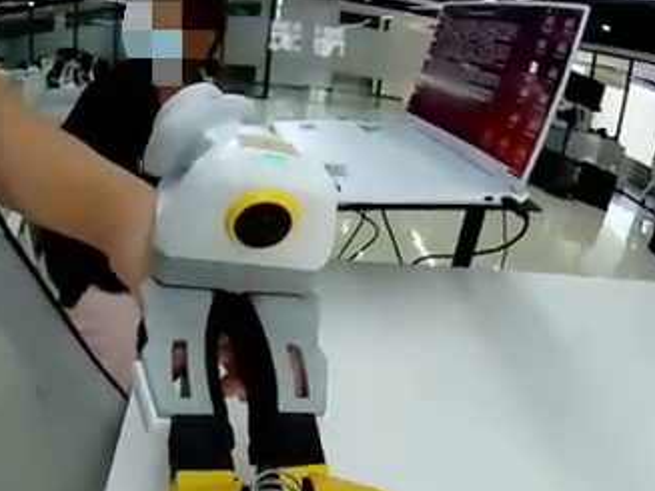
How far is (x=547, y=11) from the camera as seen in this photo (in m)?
0.417

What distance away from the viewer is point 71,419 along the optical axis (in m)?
0.240

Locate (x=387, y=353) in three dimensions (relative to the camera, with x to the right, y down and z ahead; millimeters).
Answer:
(62, 107, 417)

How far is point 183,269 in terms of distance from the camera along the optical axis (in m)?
0.166

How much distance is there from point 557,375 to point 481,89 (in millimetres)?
380

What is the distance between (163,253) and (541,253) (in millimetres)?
3279

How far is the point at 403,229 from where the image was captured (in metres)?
2.664

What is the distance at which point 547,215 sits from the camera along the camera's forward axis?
3.876 m

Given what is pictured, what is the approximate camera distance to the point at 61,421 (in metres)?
0.230

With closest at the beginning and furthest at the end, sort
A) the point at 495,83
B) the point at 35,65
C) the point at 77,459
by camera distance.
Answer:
the point at 77,459 → the point at 495,83 → the point at 35,65

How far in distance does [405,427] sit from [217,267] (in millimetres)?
241

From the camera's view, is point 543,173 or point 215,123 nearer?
point 215,123

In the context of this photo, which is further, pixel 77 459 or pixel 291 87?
pixel 291 87

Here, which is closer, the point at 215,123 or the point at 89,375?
the point at 215,123

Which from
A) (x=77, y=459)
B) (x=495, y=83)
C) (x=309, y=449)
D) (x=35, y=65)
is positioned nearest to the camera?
(x=309, y=449)

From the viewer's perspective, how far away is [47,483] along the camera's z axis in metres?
0.194

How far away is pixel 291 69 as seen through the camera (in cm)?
532.6

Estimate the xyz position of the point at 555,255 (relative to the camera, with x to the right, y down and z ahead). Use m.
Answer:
(1.787, 0.024, 2.977)

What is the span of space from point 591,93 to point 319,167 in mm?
5237

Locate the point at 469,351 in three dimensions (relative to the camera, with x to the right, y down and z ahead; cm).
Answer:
(15.9, 11.1, 43.9)

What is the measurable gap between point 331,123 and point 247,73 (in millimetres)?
5269

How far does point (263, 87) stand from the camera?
5440 mm

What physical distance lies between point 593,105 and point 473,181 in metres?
4.923
